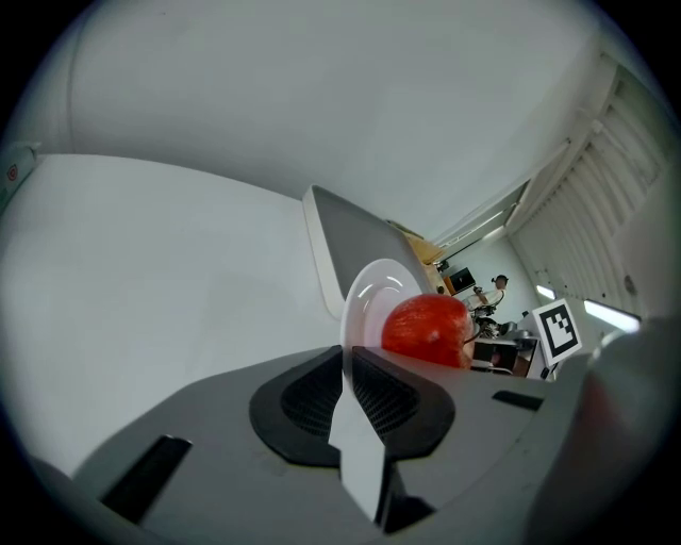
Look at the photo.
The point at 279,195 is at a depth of 0.265 meters.
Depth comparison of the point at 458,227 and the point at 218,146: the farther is the point at 458,227.
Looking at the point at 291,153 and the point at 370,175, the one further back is the point at 370,175.
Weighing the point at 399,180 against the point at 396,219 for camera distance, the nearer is the point at 399,180.
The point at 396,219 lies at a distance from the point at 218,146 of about 0.780 meters.
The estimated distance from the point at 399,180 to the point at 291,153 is 0.397 meters.
